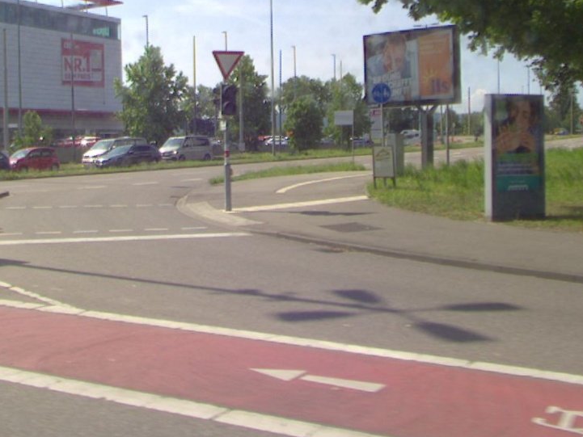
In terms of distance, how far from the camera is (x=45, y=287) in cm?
923

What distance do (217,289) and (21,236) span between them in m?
6.76

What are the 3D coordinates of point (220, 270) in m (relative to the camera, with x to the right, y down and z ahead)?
(-1.00, 0.68, 10.98)

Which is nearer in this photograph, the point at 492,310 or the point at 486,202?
the point at 492,310

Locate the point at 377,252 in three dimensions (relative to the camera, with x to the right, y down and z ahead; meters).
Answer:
(1.33, 0.50, 12.93)

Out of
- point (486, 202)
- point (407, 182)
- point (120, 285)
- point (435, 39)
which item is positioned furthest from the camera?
point (435, 39)

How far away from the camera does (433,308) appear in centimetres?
847

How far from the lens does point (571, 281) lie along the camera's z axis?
10.5 metres

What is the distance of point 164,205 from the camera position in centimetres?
2195

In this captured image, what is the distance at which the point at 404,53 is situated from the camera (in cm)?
3086

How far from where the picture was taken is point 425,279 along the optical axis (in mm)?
10490

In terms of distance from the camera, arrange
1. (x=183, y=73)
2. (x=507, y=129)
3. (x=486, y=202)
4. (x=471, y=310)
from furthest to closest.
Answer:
(x=183, y=73) → (x=486, y=202) → (x=507, y=129) → (x=471, y=310)

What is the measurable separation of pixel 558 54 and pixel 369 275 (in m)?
8.21

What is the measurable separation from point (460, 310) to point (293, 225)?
812 centimetres

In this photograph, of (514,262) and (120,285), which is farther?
(514,262)

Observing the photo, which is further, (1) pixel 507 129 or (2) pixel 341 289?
(1) pixel 507 129

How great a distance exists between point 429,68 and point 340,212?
1367 cm

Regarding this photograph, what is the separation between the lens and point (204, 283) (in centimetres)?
985

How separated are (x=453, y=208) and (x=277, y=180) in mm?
12584

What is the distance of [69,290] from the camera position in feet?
29.6

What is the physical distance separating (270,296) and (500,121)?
8.68 meters

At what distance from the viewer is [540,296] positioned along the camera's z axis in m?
9.37

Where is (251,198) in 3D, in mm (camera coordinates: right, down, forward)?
(-1172, -569, 22839)
